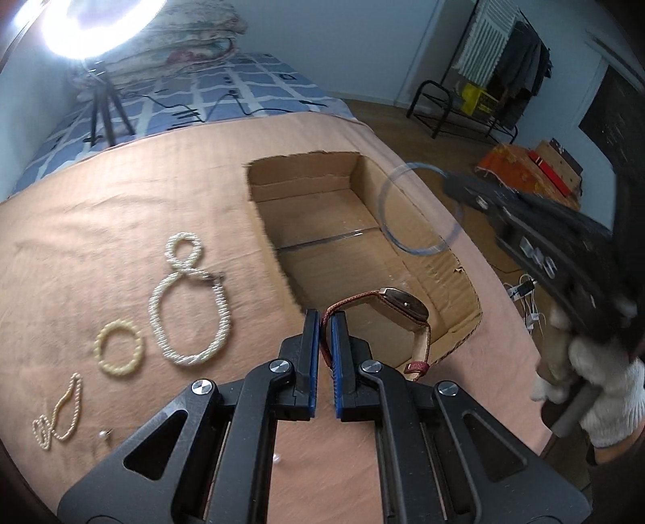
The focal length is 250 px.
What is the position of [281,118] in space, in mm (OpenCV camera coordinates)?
(-87, -283, 458)

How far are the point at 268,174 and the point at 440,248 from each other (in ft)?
0.707

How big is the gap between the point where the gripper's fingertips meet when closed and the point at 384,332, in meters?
0.127

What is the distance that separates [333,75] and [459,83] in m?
1.142

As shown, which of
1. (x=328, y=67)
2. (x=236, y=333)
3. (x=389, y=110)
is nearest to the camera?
(x=236, y=333)

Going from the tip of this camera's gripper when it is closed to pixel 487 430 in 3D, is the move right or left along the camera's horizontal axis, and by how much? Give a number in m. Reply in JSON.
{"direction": "right", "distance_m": 0.046}

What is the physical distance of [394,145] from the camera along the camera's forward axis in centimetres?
127.4

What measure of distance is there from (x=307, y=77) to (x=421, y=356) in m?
1.759

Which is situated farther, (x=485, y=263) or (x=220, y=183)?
(x=485, y=263)

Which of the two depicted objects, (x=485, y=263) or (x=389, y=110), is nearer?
(x=485, y=263)

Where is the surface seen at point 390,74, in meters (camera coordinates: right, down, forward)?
(0.531, -1.413, 1.529)

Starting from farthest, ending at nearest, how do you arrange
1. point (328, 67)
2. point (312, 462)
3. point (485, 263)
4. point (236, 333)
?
point (328, 67), point (485, 263), point (236, 333), point (312, 462)

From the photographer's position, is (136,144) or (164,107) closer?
(136,144)

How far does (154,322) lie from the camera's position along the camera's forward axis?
0.613ft

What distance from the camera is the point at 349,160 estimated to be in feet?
1.057

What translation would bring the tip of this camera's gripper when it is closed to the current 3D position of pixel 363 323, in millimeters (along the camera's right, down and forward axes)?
(39, 32, 104)

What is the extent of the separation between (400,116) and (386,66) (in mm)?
426

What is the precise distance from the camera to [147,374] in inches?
6.38

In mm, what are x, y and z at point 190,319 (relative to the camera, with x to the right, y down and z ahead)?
(-125, 61, 205)

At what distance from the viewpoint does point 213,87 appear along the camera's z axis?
0.586 metres

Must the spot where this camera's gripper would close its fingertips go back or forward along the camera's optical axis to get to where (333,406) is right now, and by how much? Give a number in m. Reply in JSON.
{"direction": "forward", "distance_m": 0.058}

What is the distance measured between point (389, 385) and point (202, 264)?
228 millimetres

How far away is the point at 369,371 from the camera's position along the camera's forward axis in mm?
77

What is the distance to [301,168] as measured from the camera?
11.78 inches

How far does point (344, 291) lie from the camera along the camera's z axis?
0.255 metres

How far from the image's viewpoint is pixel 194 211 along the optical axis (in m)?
0.280

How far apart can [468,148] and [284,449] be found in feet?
7.161
